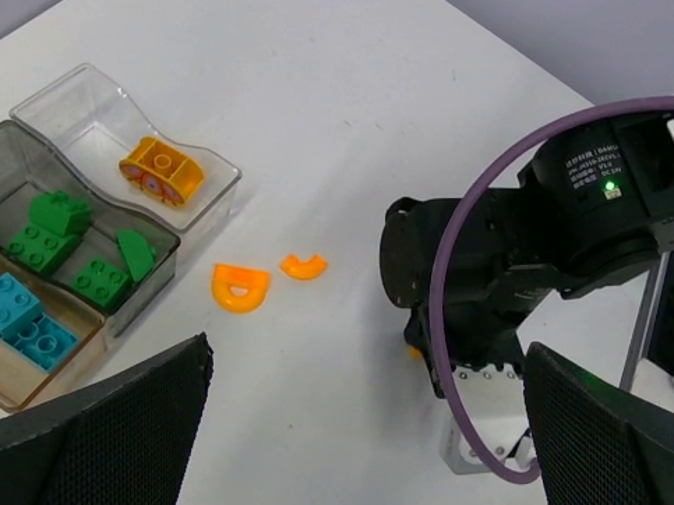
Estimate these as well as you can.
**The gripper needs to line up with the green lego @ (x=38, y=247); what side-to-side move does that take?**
Left by 26.5 cm.

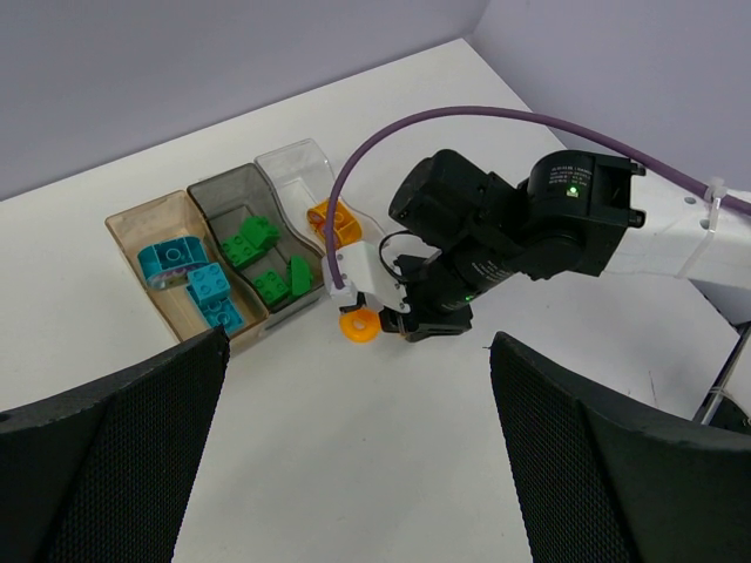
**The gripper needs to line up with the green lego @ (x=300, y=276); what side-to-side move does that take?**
Left by 7.6 cm.

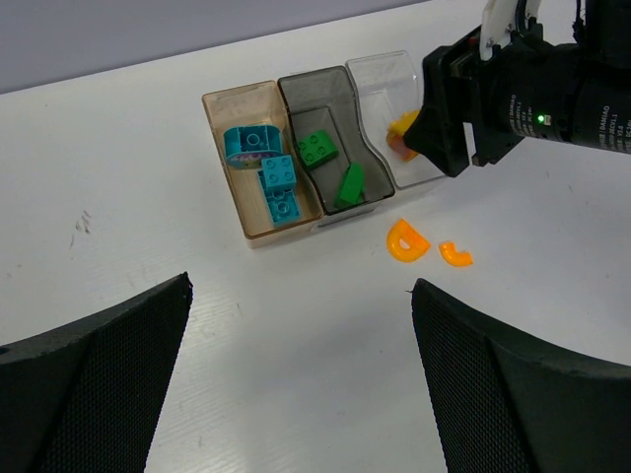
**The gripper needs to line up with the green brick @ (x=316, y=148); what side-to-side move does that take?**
Right by 0.5 cm.

